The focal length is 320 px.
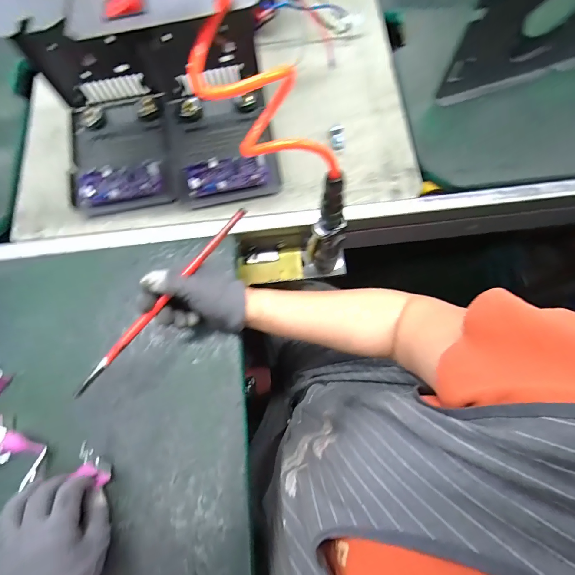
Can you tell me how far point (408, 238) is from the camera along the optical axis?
1.774ft

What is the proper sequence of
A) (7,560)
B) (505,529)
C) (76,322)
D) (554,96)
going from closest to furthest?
(505,529)
(7,560)
(76,322)
(554,96)

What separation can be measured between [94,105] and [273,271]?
1.228 ft

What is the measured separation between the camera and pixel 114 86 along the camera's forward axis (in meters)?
0.481

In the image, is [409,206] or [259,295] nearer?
[259,295]

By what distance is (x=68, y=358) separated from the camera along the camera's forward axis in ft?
1.360

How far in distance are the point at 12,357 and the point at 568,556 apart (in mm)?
552

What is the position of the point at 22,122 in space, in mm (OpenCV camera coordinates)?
(-430, -268, 520)

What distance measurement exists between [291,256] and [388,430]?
12.23 inches

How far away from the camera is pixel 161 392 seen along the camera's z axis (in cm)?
39.3

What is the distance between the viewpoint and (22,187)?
0.487 meters

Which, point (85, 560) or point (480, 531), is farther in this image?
point (85, 560)

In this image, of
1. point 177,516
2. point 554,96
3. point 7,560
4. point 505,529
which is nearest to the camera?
point 505,529

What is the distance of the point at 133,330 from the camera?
0.341 m

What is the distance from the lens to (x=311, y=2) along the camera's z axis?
47.3 cm

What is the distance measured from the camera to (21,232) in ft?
1.542

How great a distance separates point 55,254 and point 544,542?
1.837 ft

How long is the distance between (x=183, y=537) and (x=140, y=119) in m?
0.565

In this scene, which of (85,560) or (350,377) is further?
(350,377)

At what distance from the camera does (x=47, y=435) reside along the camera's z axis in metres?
0.382

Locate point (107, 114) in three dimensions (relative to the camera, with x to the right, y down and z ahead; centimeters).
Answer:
(-28.2, -27.2, 50.3)

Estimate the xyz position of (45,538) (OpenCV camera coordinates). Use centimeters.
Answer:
(-22.0, 22.8, 29.1)

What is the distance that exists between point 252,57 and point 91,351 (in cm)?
46.2
